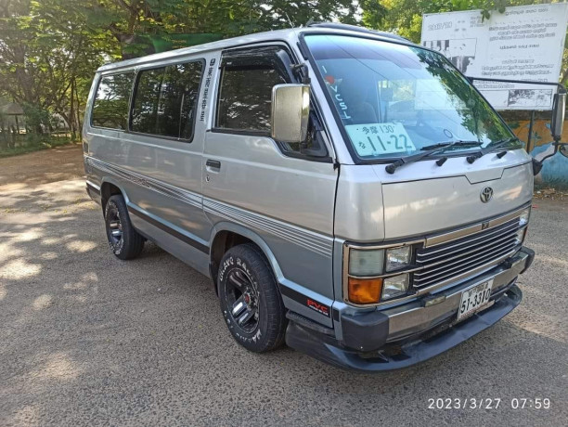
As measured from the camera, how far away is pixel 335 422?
8.23 feet

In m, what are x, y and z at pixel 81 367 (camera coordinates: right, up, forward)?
(-1.45, -1.10, 3.07)

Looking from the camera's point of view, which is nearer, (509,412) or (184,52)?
(509,412)

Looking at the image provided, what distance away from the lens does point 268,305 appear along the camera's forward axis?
288 centimetres

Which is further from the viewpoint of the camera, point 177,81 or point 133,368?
point 177,81

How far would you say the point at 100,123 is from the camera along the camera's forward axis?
5.30 metres

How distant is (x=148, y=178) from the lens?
13.8ft

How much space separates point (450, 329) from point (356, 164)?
1314mm

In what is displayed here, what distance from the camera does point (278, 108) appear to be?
7.66 ft

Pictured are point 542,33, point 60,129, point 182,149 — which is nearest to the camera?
point 182,149

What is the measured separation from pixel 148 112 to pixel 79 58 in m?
19.8

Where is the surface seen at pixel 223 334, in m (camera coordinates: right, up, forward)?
(-0.50, -0.99, 3.51)

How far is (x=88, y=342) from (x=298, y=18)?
26.9 feet

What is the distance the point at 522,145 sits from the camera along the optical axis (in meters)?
3.33

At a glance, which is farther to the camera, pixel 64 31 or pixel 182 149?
pixel 64 31

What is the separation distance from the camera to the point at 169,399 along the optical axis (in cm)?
272

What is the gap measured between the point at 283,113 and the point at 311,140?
0.79 feet

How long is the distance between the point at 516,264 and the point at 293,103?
6.61 feet

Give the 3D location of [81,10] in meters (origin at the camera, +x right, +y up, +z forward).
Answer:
(-4.12, 4.12, 8.74)

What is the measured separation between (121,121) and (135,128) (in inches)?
18.0

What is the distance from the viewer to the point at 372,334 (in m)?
2.27

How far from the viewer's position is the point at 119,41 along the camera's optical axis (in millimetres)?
11055

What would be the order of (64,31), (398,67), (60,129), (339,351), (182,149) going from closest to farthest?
(339,351), (398,67), (182,149), (64,31), (60,129)
